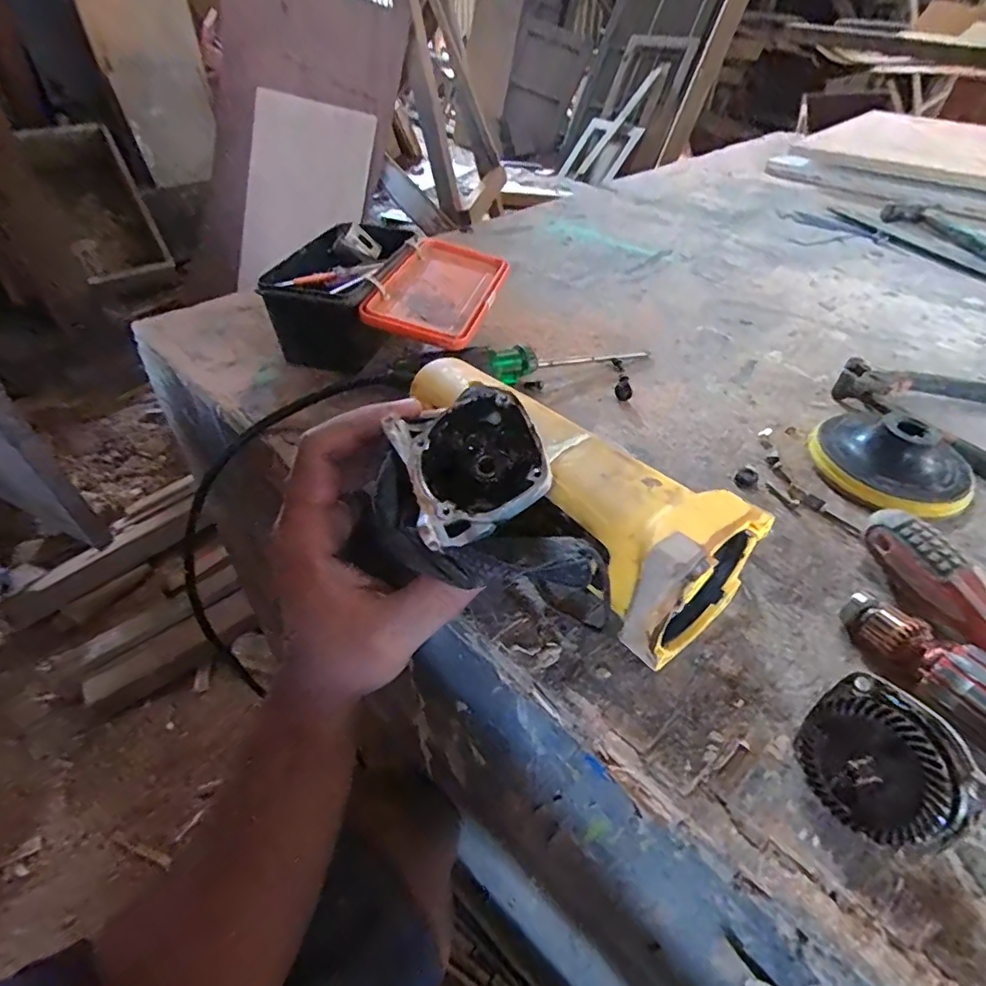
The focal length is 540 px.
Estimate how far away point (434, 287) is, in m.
0.39
